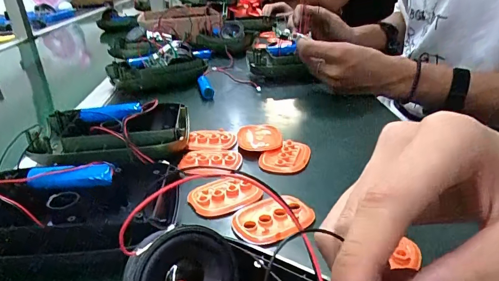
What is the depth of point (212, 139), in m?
0.41
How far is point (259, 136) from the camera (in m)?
0.41
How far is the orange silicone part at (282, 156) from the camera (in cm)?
37.8
